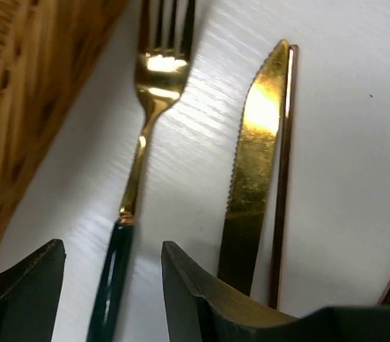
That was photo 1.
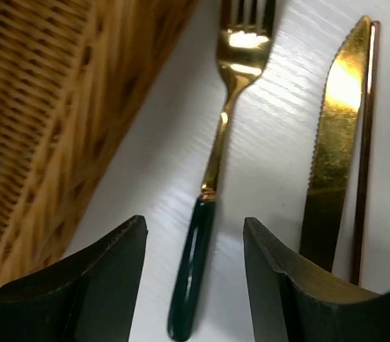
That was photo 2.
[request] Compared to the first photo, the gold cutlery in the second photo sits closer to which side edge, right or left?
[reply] right
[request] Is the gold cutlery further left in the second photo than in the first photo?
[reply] no
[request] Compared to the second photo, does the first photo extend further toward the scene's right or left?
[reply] right
